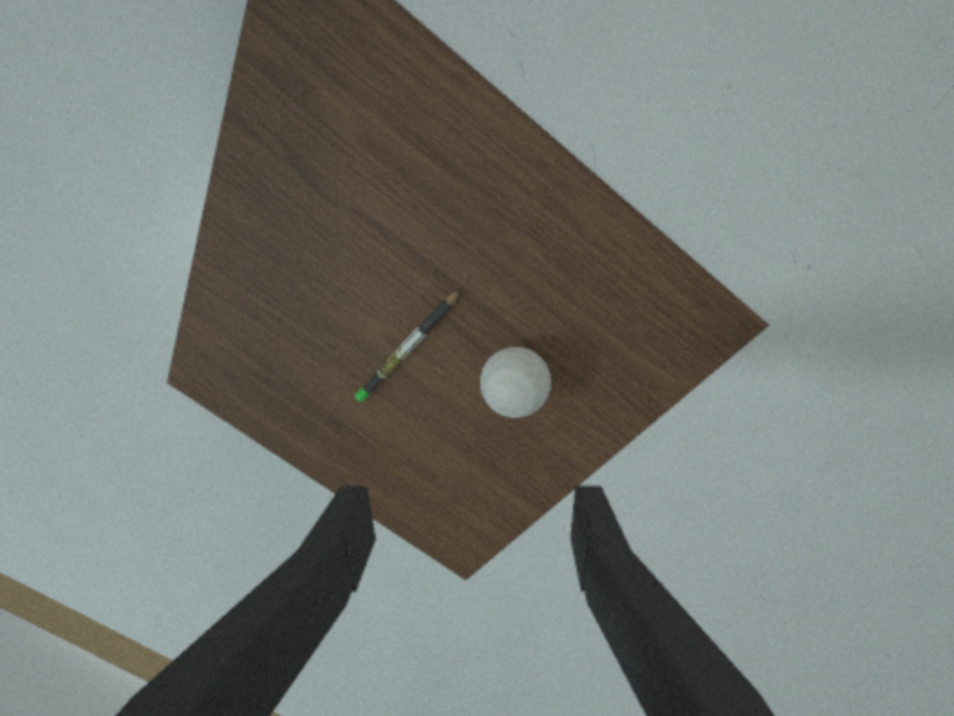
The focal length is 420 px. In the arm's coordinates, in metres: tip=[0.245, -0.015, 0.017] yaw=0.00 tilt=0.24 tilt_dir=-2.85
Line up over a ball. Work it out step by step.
Ball: at (515, 382)
Where the gripper would land: (525, 383)
Error right in the image ≈ -0.005 m
Error up in the image ≈ 0.001 m
Image right, in the arm's axes = (cos(yaw), sin(yaw)) = (cos(0.00), sin(0.00)) = (1.000, 0.000)
Image up, in the arm's axes = (-sin(yaw), cos(yaw)) = (0.000, 1.000)
Move = error right × image right + error up × image up = -0.005 × (1.000, 0.000) + 0.001 × (0.000, 1.000) = (-0.005, 0.001) m
Goal = tip + move = (0.245, -0.015) + (-0.005, 0.001) = (0.240, -0.014) m
Distance to move = √((-0.005)² + 0.001²) = 0.005 m
Lined up to begin with (within 0.02 m)? 0.005 < 0.02, so yes
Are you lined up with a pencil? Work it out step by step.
Pencil: at (407, 346)
Where the gripper would land: (525, 383)
Error right in the image ≈ -0.085 m
Error up in the image ≈ 0.002 m
Image right, in the arm's axes = (cos(yaw), sin(yaw)) = (cos(0.00), sin(0.00)) = (1.000, 0.000)
Image up, in the arm's axes = (-sin(yaw), cos(yaw)) = (0.000, 1.000)
Move = error right × image right + error up × image up = -0.085 × (1.000, 0.000) + 0.002 × (0.000, 1.000) = (-0.085, 0.002) m
Goal = tip + move = (0.245, -0.015) + (-0.085, 0.002) = (0.160, -0.013) m
Distance to move = √((-0.085)² + 0.002²) = 0.085 m
Lined up (within 0.02 m)? 0.085 ≥ 0.02, so no
